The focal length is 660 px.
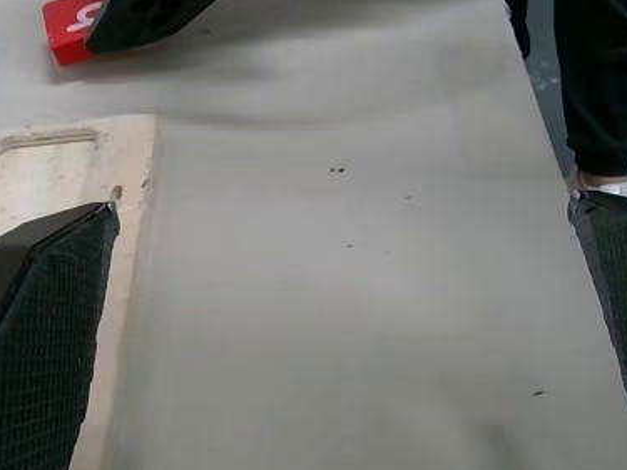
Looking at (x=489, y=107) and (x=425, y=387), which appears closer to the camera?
(x=425, y=387)

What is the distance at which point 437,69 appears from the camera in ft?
0.71

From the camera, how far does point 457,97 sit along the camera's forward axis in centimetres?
20.6

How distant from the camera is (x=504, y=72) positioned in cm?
21.2

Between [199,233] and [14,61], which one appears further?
[14,61]

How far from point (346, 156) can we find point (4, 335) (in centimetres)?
13.8

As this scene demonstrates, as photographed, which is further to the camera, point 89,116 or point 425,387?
point 89,116

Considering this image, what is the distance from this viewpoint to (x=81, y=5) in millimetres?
235

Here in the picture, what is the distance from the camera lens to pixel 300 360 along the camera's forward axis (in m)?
0.15

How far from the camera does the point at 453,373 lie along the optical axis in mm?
144

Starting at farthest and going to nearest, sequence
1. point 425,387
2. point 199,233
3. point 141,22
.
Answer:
1. point 141,22
2. point 199,233
3. point 425,387

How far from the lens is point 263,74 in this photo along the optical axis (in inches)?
8.69

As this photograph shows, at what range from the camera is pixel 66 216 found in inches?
3.60

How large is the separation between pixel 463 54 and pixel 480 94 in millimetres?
22

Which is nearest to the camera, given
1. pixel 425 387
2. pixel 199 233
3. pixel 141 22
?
pixel 425 387

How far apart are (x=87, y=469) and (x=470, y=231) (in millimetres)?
105

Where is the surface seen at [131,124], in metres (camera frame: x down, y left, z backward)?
(-0.034, 0.056, -0.200)

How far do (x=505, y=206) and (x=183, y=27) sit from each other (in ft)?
0.46

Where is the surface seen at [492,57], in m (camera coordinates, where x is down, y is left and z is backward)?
(-0.059, -0.060, -0.218)

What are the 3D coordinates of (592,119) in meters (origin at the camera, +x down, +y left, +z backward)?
(-0.164, -0.396, -0.931)

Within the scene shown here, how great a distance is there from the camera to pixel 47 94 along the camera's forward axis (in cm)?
22.5

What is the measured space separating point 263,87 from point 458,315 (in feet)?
0.34
